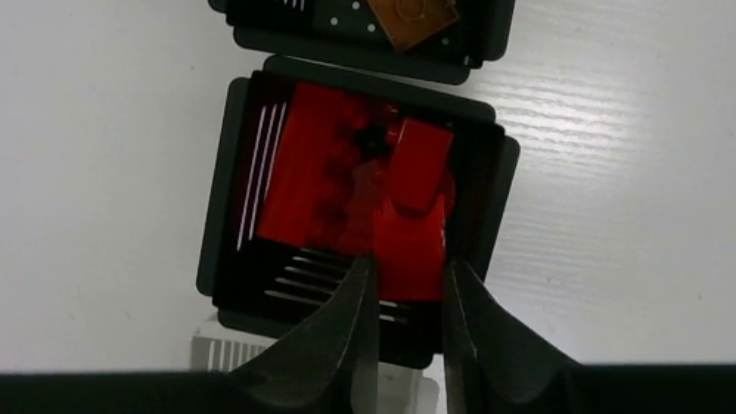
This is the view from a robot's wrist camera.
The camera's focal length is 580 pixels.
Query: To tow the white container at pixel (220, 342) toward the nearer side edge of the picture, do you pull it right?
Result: no
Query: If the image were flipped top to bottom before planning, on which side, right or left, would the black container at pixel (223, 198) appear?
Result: left
